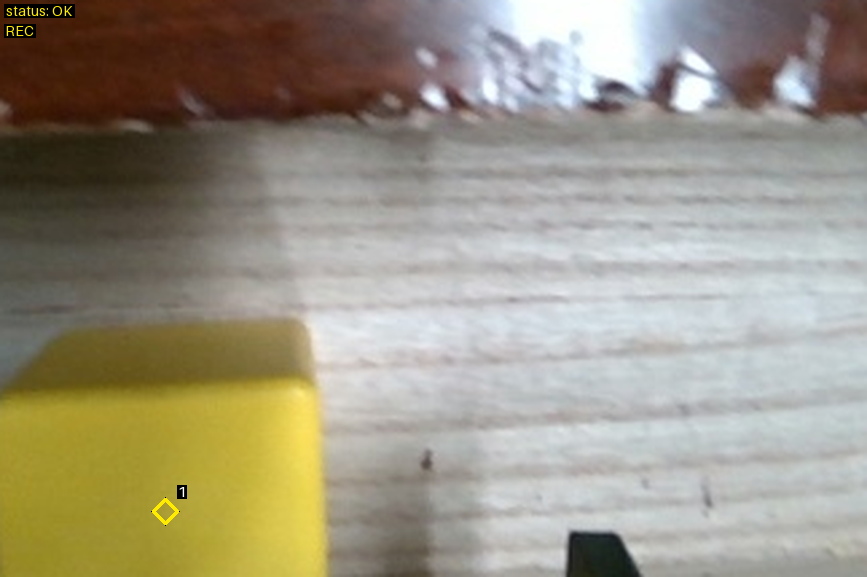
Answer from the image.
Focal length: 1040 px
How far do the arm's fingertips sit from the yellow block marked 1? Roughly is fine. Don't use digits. Two centimetres
